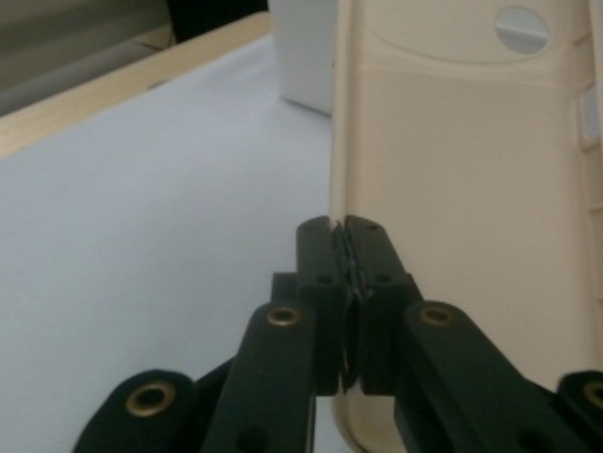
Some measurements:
how far behind pixel (x=583, y=251), depth-wise, is pixel (x=251, y=255)?
122 mm
How far does the case near (x=472, y=189) lie from the point of view of this shot?
114 mm
What's the as-the-crow-flies distance from pixel (x=59, y=44) to the case near (x=472, y=189)?
1579 mm
depth of pixel (x=200, y=33) relative to pixel (x=483, y=178), how much more
1153 mm
Tell me the distance from the camera to pixel (x=59, y=44).
1319 mm
